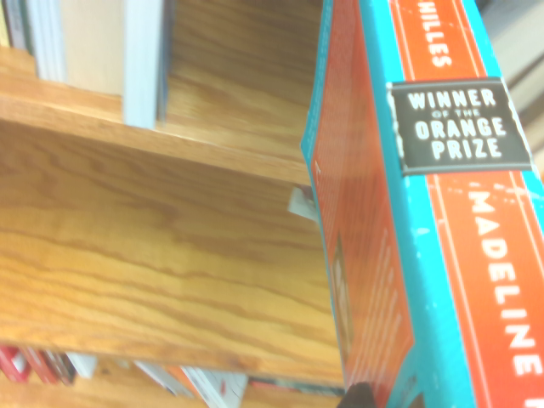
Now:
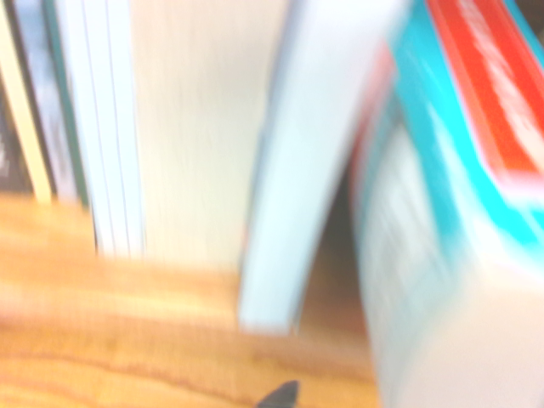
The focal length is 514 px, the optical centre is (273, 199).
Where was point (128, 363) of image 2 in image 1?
[70, 239]
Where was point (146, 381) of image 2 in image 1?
[84, 253]
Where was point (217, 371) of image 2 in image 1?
[143, 249]
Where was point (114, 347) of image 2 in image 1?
[58, 227]
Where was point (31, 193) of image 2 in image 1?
out of view
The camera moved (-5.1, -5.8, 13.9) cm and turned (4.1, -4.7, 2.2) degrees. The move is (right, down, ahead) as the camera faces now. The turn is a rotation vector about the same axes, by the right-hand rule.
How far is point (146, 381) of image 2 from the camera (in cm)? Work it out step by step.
Match in image 1: (84, 253)
Lens distortion: small
Without the rotation = (84, 253) rotated by (-4.1, 4.7, -2.2) degrees = (132, 295)
Shift in y = 295 - 381 = -86 px
Pixels from centre = 295 - 199 = 96 px
Depth = (focal length * move down - pixels from centre * move ahead) / shift = (514 * (-5.8) - 96 * 13.9) / (-86) = (-2981.2 - 1334.4) / (-86) = -4315.6 / (-86) = 50.2 cm
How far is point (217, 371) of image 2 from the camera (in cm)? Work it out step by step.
Match in image 1: (143, 249)
Lens distortion: small
Without the rotation = (143, 249) rotated by (-4.1, 4.7, -2.2) degrees = (189, 289)
Shift in y = 289 - 371 = -82 px
Pixels from centre = 289 - 199 = 90 px
Depth = (focal length * move down - pixels from centre * move ahead) / shift = (514 * (-5.8) - 90 * 13.9) / (-82) = (-2981.2 - 1251) / (-82) = -4232.2 / (-82) = 51.6 cm
